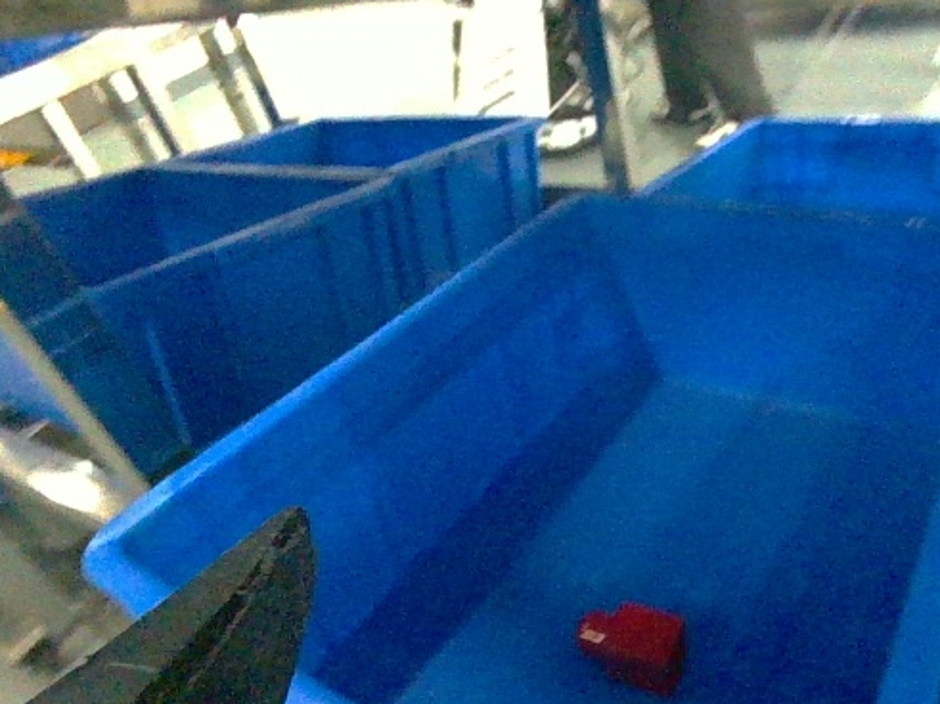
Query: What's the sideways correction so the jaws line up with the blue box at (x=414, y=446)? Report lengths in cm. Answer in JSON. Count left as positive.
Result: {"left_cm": 10.6}
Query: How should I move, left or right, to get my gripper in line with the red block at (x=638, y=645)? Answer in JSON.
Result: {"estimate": "right"}
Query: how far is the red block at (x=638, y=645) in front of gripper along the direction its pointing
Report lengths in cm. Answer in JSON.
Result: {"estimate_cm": 20.6}
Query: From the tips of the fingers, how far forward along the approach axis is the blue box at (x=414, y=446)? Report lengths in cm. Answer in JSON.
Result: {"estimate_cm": 31.6}
